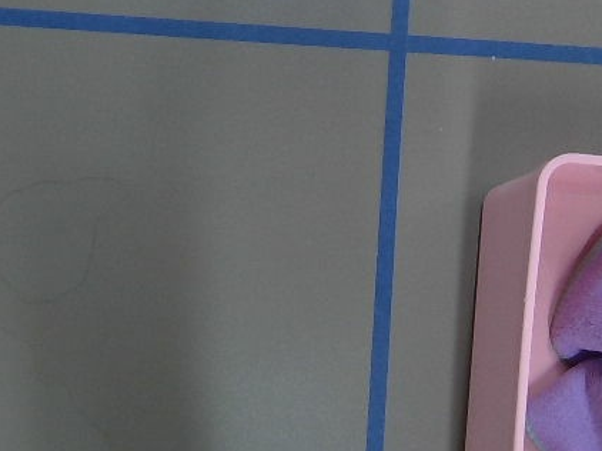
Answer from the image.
the point at [398, 159] depth (cm): 38.5
the point at [464, 229] to the pink tray seen at [497, 343] dist (cm): 7.8
the point at [134, 300] distance from lens (cm): 38.0
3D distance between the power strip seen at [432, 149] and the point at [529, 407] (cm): not in frame
